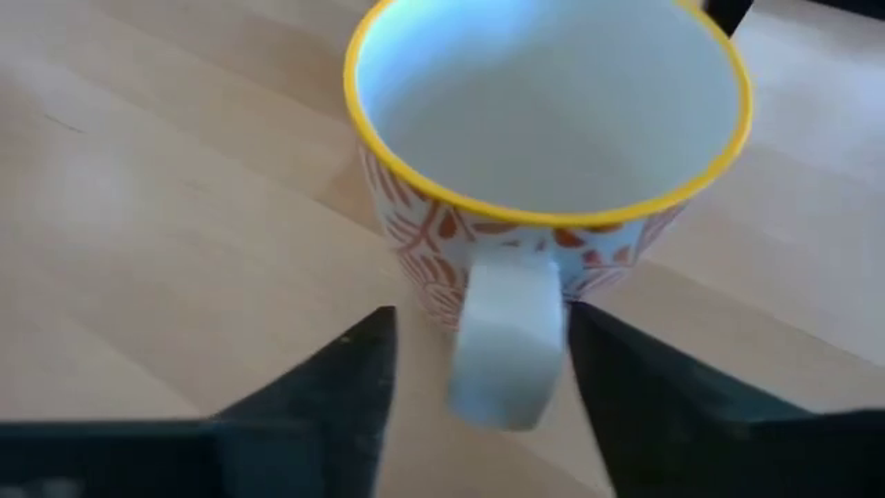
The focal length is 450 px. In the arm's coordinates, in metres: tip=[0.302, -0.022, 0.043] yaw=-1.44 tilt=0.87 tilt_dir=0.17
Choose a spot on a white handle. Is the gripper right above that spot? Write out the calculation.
White handle: pixel (508, 339)
Going straight down, the gripper lands at: (485, 326)
Gap right in the picture ≈ 0.004 m
Gap up in the picture ≈ -0.012 m
Picture right, in the arm's axes = (cos(yaw), sin(yaw)) = (cos(-1.44), sin(-1.44)) = (0.130, -0.991)
Picture up, in the arm's axes = (-sin(yaw), cos(yaw)) = (0.991, 0.130)
Move = gap right × picture right + gap up × picture up = 0.004 × (0.130, -0.991) + (-0.012) × (0.991, 0.130) = (-0.011, -0.006) m
Target = tip + move = (0.302, -0.022) + (-0.011, -0.006) = (0.291, -0.028) m
Length of the move = √((-0.011)² + (-0.006)²) = 0.013 m
Lined up (within 0.02 m)? 0.013 < 0.02, so yes
